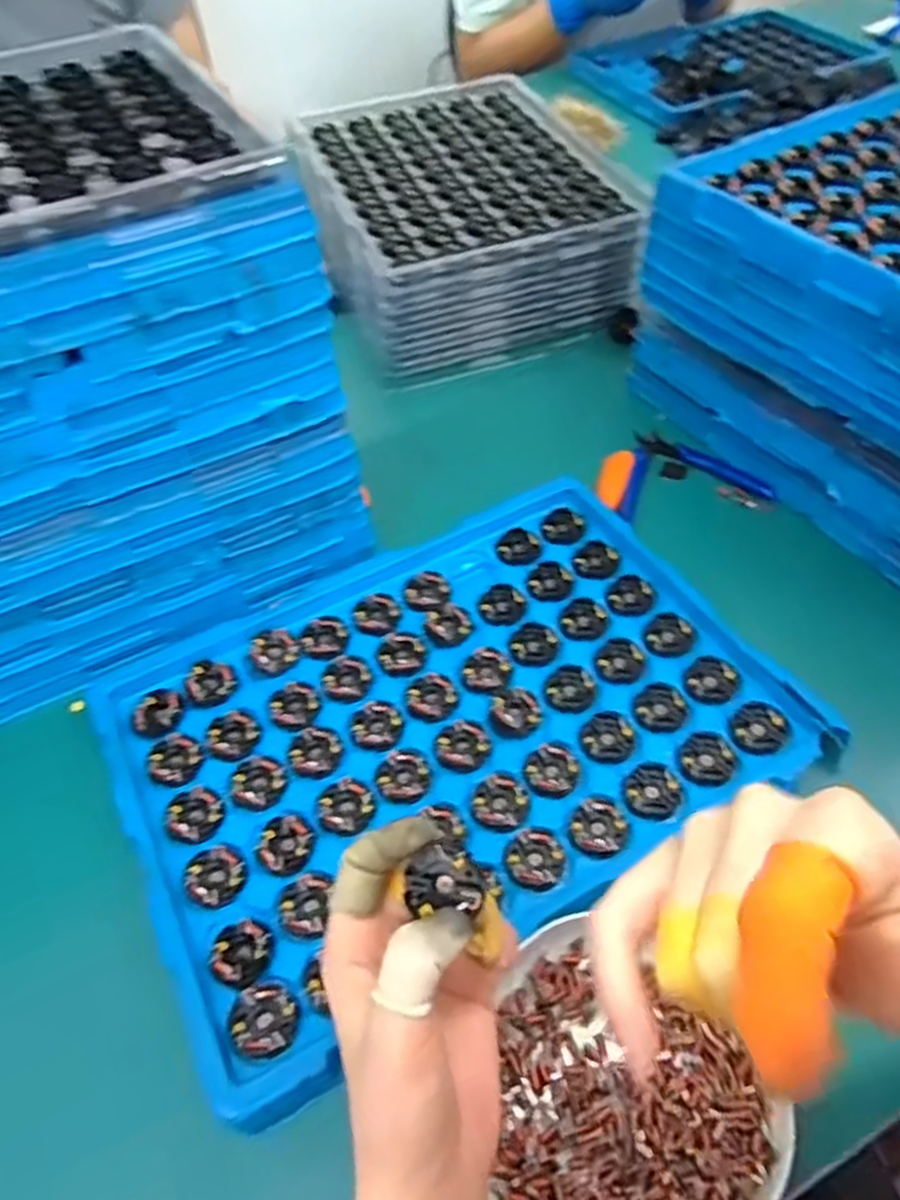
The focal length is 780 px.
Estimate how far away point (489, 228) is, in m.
0.75
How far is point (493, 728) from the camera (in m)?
0.46
